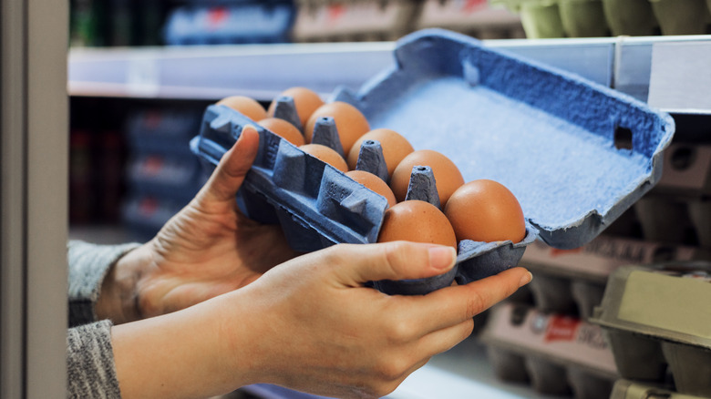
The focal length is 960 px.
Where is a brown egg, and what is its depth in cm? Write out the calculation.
Position in the image: (486, 212)
Edges: (448, 201), (525, 225)
Size in pixels = √((525 − 448)² + (225 − 201)²) = 81 px
Real size ≈ 4.4 cm
Distance = focal length × real size / size in pixels = 960 × 4.4 / 81 = 52.1 cm
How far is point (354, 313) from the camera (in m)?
0.493
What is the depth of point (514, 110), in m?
0.666
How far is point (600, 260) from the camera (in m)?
0.733
